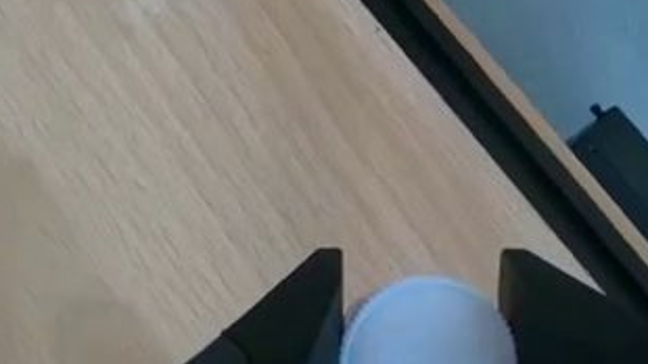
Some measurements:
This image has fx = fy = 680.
Compared with the spot at (19, 178), is the spot at (360, 1) farther from the camera? Reply YES or NO. YES
Between the spot at (582, 197) and the spot at (40, 346), what's closest to the camera? Should be the spot at (40, 346).
Depth estimate for the spot at (97, 84), please. 6.4 inches, roughly.
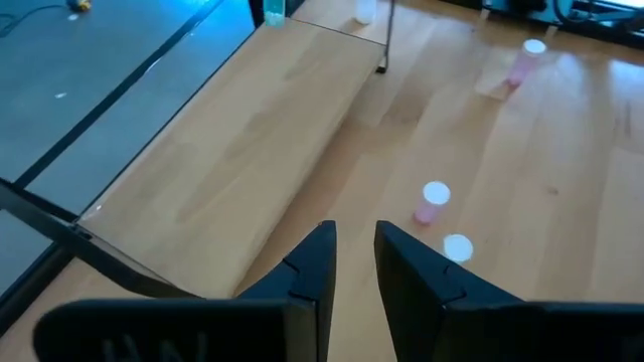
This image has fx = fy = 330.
Compared with the spot at (499, 112), is the spot at (44, 288) farther from the camera? Reply YES or NO. NO
Between the spot at (417, 96) and the spot at (8, 122), what's closest to the camera? Should be the spot at (417, 96).
Depth estimate for the spot at (524, 69), please. 17.8 inches, roughly.
